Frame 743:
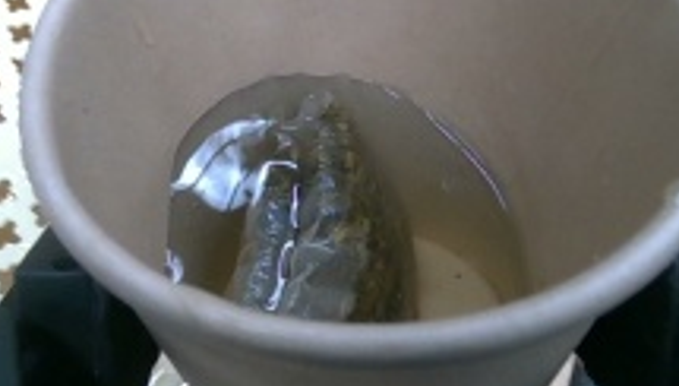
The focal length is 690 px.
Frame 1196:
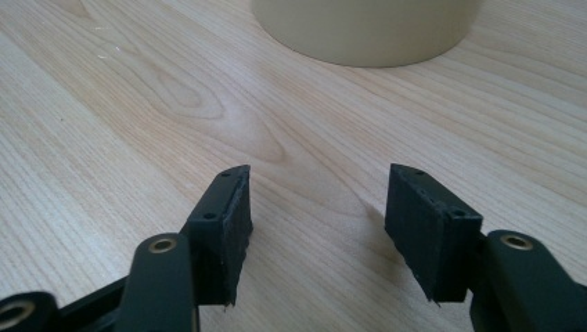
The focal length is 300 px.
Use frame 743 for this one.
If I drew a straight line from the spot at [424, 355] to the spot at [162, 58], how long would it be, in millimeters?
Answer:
57
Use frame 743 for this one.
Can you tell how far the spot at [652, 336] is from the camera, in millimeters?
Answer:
79
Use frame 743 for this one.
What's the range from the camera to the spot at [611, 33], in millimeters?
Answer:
84
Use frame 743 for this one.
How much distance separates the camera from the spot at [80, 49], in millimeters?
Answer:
73
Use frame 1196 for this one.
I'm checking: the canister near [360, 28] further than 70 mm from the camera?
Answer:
Yep
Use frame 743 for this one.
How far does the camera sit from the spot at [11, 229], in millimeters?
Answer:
161
